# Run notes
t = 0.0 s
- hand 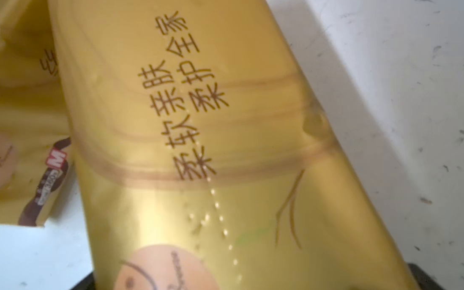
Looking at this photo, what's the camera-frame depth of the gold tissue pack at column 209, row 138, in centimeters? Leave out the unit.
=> 8.1
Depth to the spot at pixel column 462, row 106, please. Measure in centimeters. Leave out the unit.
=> 14.7
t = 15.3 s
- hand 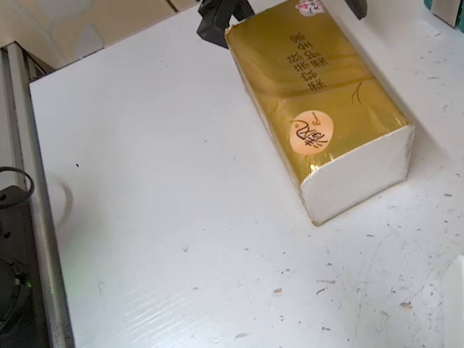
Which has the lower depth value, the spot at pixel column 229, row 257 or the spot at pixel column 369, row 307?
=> spot at pixel column 369, row 307
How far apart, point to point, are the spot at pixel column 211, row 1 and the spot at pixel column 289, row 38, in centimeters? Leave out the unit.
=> 7.0
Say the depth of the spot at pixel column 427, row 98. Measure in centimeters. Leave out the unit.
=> 29.9
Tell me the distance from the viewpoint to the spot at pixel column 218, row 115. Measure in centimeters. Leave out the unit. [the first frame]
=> 8.3
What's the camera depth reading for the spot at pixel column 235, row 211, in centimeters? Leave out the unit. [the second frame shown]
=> 29.9
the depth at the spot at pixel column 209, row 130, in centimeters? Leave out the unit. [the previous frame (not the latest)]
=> 8.2
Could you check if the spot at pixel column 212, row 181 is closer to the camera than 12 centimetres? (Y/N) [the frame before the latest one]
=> Y
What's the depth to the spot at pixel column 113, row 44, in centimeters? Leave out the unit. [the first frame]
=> 9.5
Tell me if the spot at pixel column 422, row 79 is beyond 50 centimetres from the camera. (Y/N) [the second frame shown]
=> N
